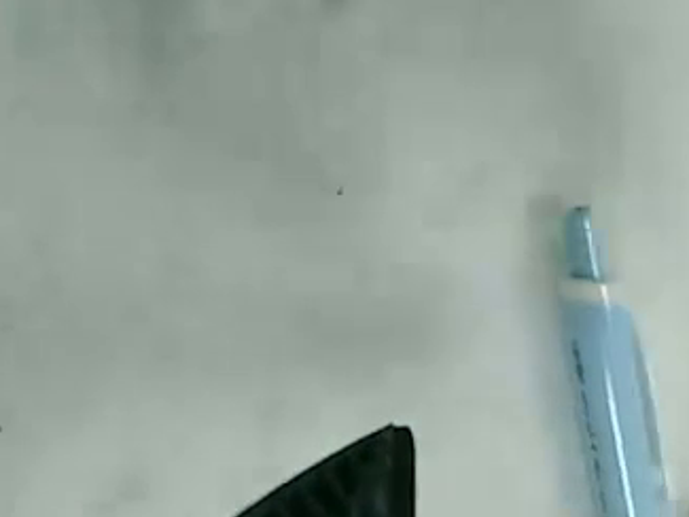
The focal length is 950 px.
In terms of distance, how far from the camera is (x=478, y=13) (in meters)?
0.15

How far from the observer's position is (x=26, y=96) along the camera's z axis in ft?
0.48

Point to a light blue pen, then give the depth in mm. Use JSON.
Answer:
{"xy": [622, 437], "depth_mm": 167}

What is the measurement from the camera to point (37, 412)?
0.16 m

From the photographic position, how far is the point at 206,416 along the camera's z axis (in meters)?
0.16

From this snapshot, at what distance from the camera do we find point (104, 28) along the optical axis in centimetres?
14.7

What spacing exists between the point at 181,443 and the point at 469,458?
0.05m

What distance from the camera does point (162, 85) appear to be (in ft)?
0.49

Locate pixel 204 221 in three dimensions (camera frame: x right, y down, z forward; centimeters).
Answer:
(-2.1, -0.6, 15.3)

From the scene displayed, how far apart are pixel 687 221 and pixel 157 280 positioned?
89 mm

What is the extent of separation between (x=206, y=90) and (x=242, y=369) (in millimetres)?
44

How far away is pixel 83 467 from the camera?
16.1 cm

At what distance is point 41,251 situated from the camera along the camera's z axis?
153 millimetres

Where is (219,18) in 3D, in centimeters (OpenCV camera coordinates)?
(-1.8, -3.5, 14.7)
